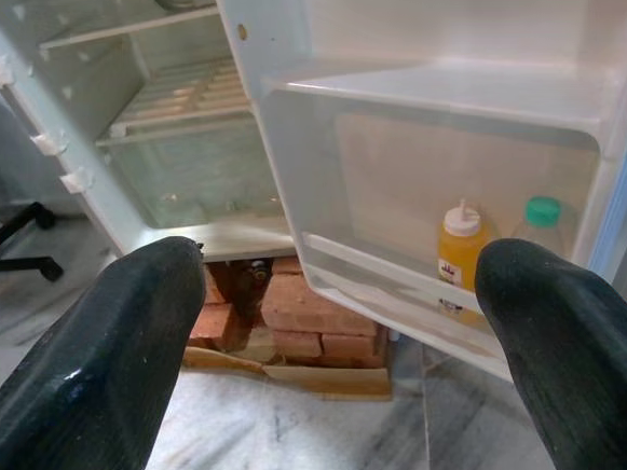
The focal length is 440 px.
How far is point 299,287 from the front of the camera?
0.814 metres

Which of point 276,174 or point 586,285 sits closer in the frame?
point 586,285

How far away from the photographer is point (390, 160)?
0.476 metres

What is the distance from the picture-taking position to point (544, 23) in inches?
12.82

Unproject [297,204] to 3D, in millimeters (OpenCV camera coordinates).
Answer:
(-21, -40, 572)

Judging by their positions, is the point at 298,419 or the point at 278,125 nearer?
the point at 278,125

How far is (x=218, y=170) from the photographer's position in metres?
0.829

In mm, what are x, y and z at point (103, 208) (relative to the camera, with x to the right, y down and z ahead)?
(-388, -49, 809)

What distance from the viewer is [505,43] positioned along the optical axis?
35.2 cm

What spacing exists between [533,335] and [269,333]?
91.6cm

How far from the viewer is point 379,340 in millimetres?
812

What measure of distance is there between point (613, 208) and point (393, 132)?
0.682ft

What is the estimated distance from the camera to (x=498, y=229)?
459 mm

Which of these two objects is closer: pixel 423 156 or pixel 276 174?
pixel 423 156

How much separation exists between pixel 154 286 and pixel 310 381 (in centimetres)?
82.2

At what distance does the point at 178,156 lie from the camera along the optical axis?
80.9cm

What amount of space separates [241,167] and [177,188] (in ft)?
0.465

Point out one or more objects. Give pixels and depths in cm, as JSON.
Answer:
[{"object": "green-capped bottle", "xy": [541, 226], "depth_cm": 41.3}, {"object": "orange bottle", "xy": [461, 247], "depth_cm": 47.5}]
